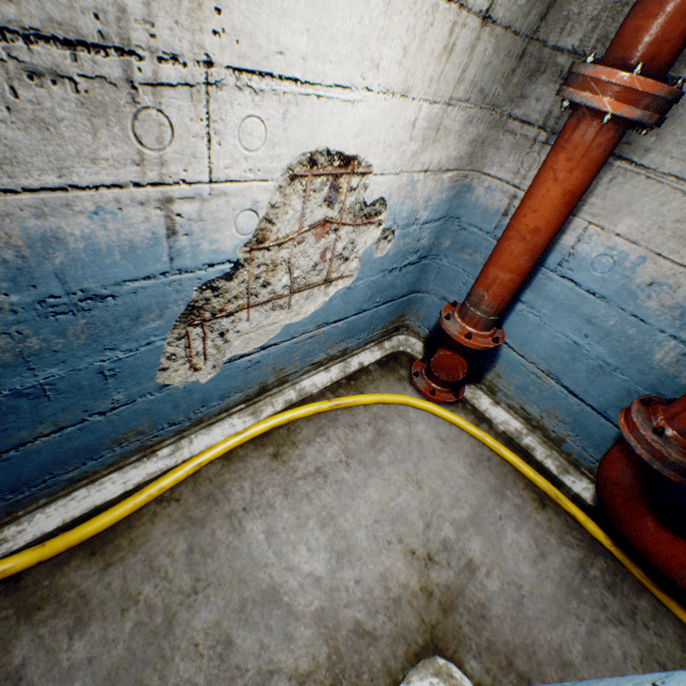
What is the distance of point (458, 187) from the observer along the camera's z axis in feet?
7.59

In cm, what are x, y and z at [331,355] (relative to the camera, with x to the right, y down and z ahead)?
(-9, 10, 264)

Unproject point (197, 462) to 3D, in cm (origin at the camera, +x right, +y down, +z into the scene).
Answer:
(-86, 70, 202)

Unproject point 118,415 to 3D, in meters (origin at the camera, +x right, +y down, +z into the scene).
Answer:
(-1.05, 0.34, 1.61)

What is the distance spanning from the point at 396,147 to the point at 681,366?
1976mm

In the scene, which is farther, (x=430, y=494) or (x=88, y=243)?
(x=430, y=494)

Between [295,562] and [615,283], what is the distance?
7.88ft

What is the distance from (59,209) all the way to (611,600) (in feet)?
10.7

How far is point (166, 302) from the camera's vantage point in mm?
1396

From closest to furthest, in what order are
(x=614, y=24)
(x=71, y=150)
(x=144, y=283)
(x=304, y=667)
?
(x=71, y=150) → (x=144, y=283) → (x=304, y=667) → (x=614, y=24)

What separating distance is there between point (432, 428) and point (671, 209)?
1.91m

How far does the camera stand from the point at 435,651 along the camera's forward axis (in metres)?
1.68

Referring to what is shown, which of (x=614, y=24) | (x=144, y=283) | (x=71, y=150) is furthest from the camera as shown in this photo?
(x=614, y=24)

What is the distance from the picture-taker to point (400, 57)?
4.56ft

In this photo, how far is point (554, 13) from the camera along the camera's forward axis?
173cm

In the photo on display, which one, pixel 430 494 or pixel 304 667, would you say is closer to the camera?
pixel 304 667

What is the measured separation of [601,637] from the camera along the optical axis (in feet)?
6.21

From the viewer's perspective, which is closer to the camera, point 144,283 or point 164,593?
point 144,283

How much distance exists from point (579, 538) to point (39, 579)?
10.0ft

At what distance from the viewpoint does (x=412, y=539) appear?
204cm

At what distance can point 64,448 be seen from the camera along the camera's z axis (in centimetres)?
152

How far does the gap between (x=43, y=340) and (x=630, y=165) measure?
2774 mm

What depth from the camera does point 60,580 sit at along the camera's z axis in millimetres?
1562
